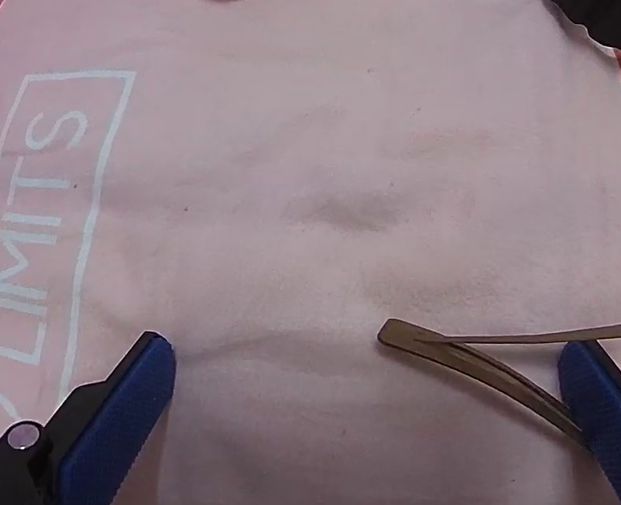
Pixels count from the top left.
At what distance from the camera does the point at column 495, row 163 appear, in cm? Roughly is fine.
11 centimetres
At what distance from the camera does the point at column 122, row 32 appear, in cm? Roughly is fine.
14 centimetres
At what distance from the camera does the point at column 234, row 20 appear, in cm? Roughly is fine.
14 centimetres
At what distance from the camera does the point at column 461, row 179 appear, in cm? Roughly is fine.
11 centimetres
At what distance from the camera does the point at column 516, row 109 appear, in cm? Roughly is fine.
12 centimetres
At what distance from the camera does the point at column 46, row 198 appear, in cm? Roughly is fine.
13 centimetres
